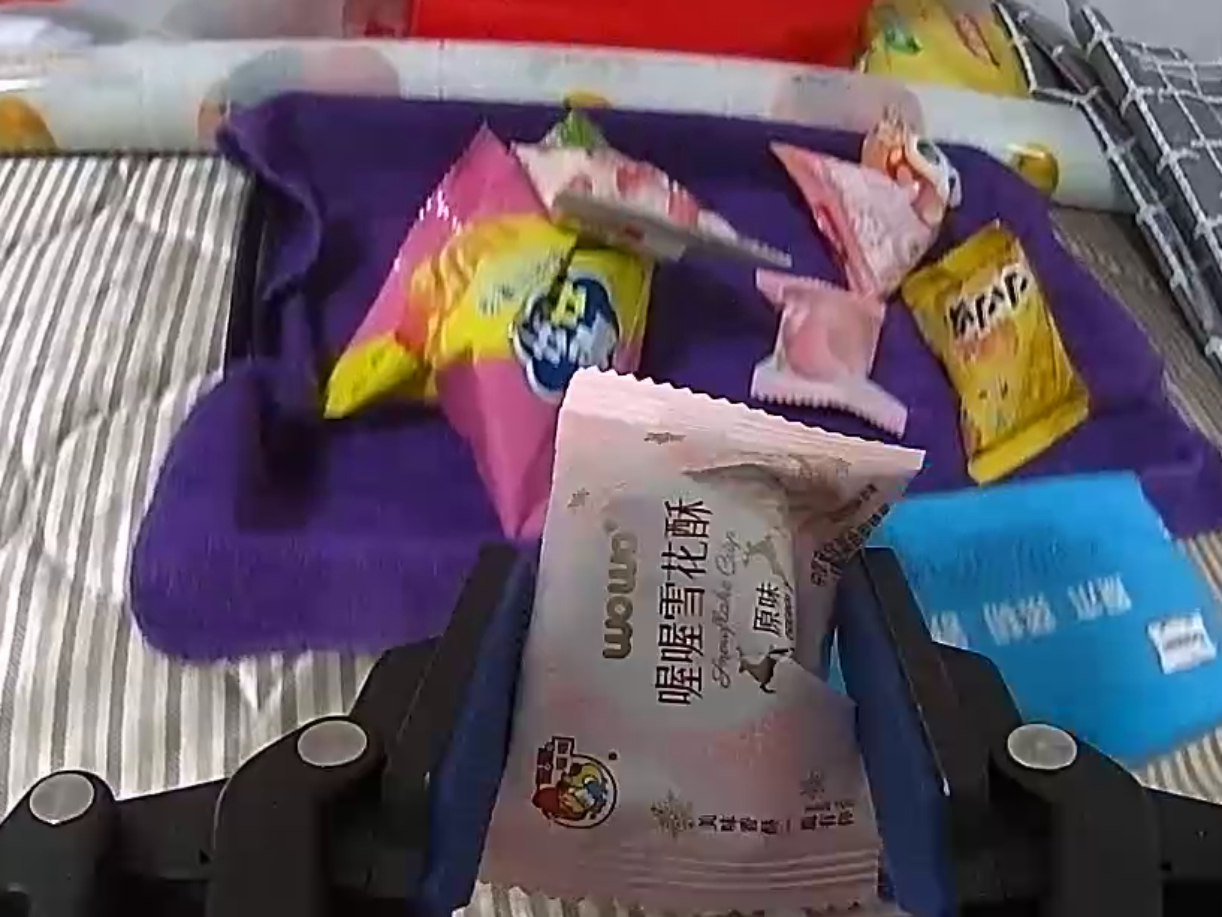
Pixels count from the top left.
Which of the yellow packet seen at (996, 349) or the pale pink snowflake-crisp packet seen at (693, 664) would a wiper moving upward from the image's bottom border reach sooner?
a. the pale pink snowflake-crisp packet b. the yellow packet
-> a
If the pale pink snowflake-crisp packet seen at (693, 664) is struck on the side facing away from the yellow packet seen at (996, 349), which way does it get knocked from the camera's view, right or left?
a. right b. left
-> a
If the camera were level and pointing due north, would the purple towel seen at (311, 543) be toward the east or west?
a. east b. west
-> b
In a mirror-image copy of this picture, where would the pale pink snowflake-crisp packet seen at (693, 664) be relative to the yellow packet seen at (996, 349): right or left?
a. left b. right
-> b
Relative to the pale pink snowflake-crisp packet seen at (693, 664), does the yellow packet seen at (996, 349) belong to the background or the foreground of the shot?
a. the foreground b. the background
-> b
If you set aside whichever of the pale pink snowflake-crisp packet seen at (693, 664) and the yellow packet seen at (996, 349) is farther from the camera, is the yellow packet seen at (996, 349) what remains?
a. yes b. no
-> b
